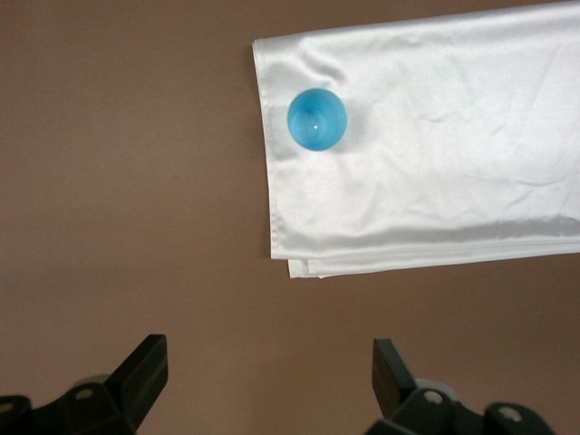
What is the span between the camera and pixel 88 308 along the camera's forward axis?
1.873 ft

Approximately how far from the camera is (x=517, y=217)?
52.2 cm

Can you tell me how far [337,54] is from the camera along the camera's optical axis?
1.597 feet

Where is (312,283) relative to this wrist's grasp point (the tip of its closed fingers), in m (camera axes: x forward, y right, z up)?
(0.390, 0.041, -0.035)

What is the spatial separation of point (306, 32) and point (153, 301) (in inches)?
18.45

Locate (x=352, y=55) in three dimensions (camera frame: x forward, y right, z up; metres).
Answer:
(0.488, 0.083, 0.231)

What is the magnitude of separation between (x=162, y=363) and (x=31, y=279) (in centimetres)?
55.9

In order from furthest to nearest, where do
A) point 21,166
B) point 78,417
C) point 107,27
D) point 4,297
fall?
point 4,297, point 21,166, point 107,27, point 78,417

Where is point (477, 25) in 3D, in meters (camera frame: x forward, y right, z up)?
(0.479, 0.254, 0.269)

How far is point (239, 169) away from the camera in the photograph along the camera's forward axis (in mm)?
526

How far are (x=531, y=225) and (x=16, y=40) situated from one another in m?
0.798

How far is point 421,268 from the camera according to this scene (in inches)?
21.51

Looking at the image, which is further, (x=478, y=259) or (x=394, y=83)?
(x=478, y=259)

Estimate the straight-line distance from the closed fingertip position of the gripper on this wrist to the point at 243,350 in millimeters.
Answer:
446

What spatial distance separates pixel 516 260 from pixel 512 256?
0.67 inches

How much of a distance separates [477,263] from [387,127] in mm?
253

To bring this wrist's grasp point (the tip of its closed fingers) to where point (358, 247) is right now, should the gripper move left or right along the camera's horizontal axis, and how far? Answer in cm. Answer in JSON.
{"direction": "right", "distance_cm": 11.0}

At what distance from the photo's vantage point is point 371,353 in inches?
22.57

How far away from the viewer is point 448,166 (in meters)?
0.516

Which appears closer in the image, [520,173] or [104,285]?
[520,173]

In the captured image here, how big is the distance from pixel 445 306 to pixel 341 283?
0.562 ft

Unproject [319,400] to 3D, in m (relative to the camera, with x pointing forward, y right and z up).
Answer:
(0.591, 0.045, -0.302)

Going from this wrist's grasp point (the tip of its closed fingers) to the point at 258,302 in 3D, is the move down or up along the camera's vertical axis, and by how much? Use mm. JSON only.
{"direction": "down", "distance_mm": 67}

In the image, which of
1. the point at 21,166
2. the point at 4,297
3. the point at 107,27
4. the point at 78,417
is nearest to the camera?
the point at 78,417

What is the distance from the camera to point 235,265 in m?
0.553

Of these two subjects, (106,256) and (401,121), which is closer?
(401,121)

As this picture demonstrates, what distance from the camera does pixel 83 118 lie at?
0.517 metres
